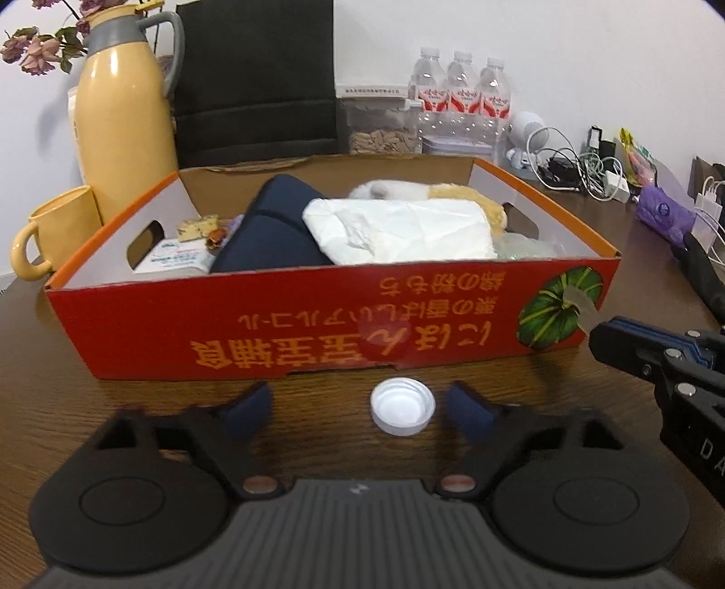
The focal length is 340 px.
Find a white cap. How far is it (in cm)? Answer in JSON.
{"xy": [401, 403], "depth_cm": 15.2}
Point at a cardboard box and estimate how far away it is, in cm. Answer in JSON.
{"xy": [268, 324], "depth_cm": 14.7}
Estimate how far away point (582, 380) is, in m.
0.17
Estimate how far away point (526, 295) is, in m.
0.15
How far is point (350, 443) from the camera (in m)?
0.14
